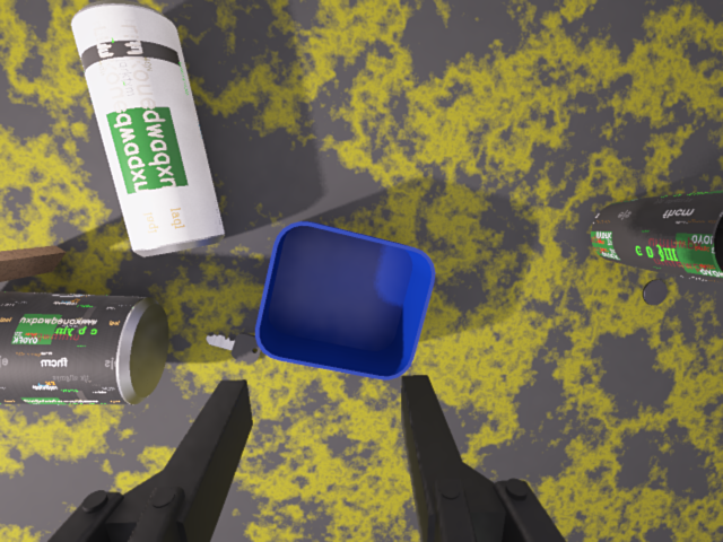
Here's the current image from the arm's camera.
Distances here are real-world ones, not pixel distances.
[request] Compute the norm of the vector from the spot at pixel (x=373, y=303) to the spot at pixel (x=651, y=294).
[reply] 23.3 cm
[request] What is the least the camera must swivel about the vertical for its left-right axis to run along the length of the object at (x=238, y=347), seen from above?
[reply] 19°
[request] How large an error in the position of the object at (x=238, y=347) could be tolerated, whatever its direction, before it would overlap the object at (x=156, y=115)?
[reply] 6.4 cm
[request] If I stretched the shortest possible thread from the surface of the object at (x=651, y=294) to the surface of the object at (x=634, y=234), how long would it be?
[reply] 2.8 cm
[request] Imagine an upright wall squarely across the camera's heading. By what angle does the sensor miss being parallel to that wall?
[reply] 80°
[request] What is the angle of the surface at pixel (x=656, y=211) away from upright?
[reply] 2°
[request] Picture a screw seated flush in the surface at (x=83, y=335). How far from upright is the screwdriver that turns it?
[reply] 31°
